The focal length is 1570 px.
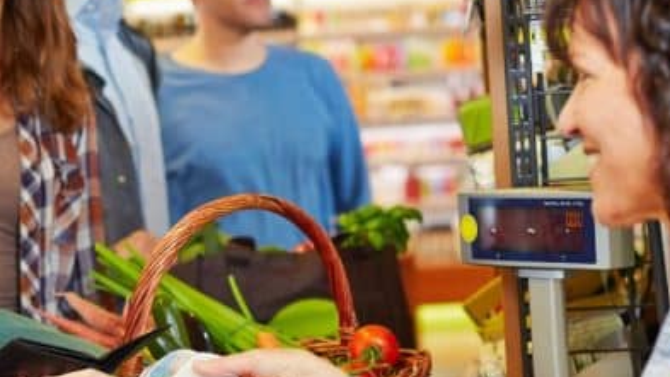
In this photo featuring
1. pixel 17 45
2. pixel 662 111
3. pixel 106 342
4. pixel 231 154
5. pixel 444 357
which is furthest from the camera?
pixel 444 357

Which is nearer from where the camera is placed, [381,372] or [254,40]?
[381,372]

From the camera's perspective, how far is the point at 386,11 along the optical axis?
10475 millimetres

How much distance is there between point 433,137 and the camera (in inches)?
407

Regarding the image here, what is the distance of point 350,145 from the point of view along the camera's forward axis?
487 centimetres

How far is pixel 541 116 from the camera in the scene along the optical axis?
2.34 m

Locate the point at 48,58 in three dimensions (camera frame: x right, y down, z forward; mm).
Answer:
(-573, -260, 3128)

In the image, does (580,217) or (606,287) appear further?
(606,287)

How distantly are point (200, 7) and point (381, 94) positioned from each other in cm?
547

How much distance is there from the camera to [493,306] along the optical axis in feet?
10.8

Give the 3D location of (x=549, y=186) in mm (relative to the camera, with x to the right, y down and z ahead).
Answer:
(303, -2, 2238)

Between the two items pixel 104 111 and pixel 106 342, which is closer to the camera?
pixel 106 342

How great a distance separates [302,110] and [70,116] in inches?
65.9

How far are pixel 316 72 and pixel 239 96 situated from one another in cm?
30

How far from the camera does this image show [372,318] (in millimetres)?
3289

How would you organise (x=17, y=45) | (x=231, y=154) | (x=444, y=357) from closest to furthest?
1. (x=17, y=45)
2. (x=231, y=154)
3. (x=444, y=357)

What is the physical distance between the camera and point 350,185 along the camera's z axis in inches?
193

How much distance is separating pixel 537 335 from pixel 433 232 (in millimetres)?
8014

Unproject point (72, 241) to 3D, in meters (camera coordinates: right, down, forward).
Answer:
(-0.53, 0.11, 3.13)

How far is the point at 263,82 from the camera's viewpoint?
187 inches

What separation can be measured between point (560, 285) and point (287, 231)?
2.70 m

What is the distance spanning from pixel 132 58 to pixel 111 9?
135 millimetres

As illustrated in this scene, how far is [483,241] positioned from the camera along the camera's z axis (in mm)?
2136
